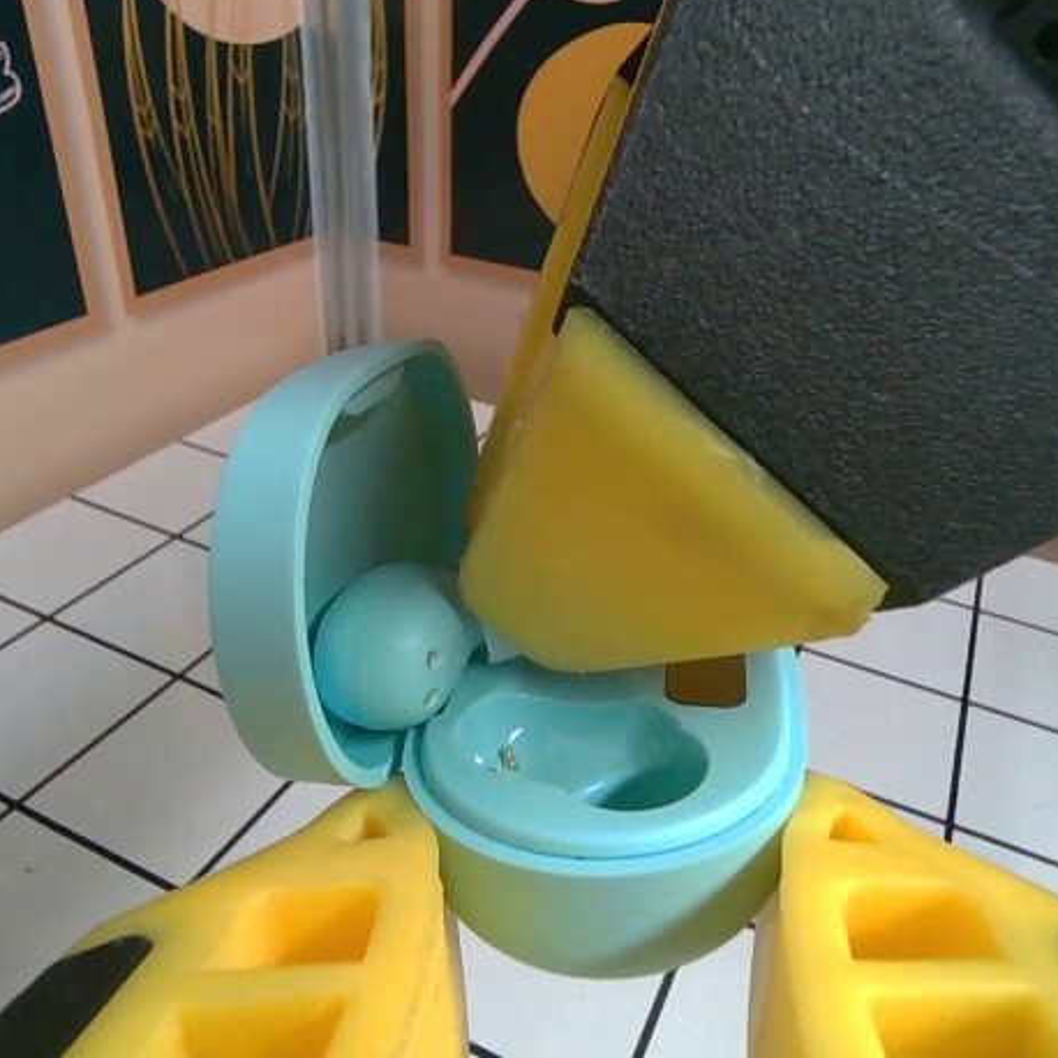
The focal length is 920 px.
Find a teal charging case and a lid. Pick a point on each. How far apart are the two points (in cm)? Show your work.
Teal charging case: at (606, 814), depth ≈ 8.3 cm
Lid: at (349, 470), depth ≈ 10.5 cm
Difference across the image ≈ 4.3 cm
Depth difference = 10.5 - 8.3 = 2.2 cm
Distance = √(difference across the image² + depth difference²) = √(4.3² + 2.2²) = 4.8 cm
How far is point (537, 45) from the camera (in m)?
0.72
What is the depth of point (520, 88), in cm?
74.1
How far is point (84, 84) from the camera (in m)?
0.58
